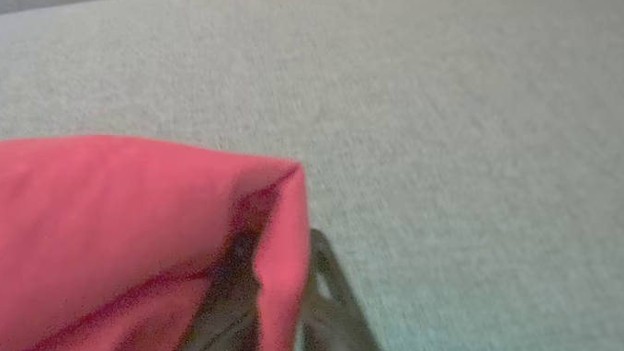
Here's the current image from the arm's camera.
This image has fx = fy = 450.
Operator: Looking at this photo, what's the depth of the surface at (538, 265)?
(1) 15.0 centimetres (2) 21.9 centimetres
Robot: (1) 15.0 centimetres
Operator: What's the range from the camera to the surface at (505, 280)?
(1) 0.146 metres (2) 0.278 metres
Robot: (1) 0.146 metres
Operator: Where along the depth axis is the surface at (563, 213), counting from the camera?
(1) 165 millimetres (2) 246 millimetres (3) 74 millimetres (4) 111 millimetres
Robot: (1) 165 millimetres
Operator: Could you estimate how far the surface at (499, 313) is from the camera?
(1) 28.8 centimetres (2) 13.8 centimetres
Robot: (2) 13.8 centimetres
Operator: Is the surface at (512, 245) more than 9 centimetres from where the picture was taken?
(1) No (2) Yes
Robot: (2) Yes
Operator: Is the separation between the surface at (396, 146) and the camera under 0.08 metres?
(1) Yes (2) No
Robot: (2) No
